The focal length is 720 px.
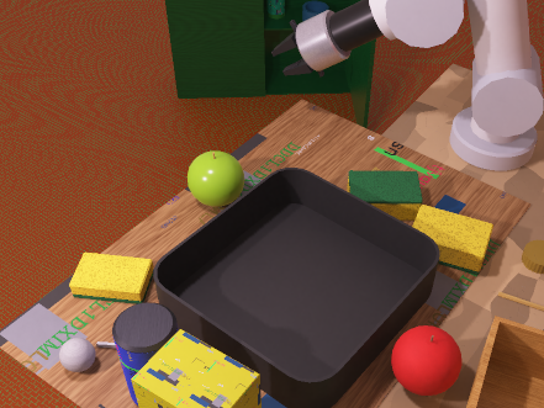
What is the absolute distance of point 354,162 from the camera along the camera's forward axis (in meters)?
1.13

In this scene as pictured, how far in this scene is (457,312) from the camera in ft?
2.98

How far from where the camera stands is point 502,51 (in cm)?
100.7

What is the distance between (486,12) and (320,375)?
21.26 inches

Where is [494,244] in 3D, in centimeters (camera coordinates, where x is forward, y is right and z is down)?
(99.6, 31.7, 5.7)

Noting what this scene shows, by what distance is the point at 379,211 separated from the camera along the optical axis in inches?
37.40

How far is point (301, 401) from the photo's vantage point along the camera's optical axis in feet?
2.57

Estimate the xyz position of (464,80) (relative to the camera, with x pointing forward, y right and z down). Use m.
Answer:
(1.301, 0.352, -0.225)

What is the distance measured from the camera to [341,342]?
0.87m

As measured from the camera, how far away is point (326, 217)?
103.5 centimetres

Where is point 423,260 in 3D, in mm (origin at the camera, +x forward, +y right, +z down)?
(940, 203, 75)

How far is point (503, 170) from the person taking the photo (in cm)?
111.6

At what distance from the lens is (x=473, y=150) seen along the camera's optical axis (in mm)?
1107
